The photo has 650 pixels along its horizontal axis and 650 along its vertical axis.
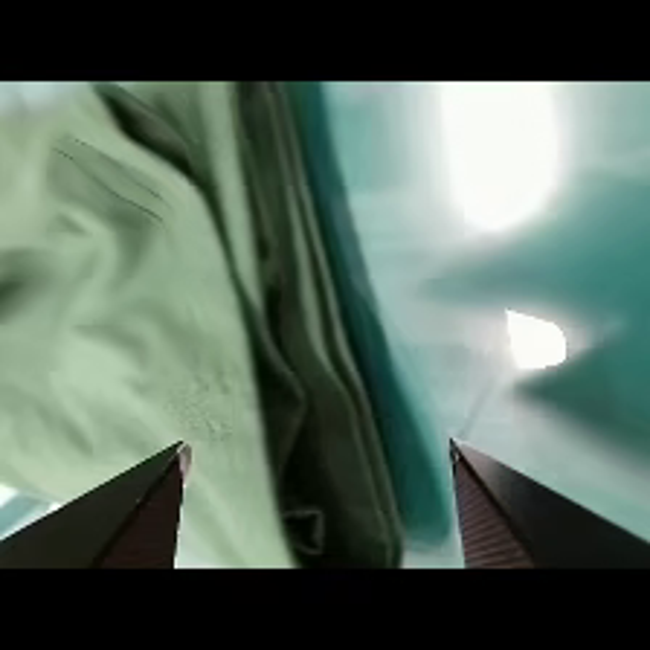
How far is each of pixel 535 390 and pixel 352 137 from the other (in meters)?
0.090

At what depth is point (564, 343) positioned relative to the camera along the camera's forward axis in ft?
0.594

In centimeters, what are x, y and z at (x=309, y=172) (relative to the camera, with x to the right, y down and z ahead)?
(0.8, -5.9, 20.8)

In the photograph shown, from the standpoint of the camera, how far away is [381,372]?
226 mm

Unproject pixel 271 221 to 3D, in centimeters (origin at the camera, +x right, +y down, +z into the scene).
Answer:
(-0.4, -4.6, 21.9)

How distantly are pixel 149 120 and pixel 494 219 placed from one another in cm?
12.7

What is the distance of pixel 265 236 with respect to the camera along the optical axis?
8.69 inches

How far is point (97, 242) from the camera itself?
280 mm

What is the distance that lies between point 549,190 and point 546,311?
0.033 metres

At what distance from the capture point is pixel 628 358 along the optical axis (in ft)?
0.565

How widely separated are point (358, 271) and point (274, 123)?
5.3 cm

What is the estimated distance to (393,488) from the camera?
0.806 feet

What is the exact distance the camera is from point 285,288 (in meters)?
0.226

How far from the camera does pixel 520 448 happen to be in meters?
0.204

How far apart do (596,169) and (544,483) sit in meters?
0.096

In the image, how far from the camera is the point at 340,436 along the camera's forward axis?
235mm

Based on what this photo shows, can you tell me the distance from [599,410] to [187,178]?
0.150 metres

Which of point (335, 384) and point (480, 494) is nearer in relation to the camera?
point (480, 494)

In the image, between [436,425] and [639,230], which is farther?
[436,425]

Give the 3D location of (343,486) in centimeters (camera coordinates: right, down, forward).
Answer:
(2.2, 4.5, 24.2)

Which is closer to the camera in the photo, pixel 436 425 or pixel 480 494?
pixel 480 494
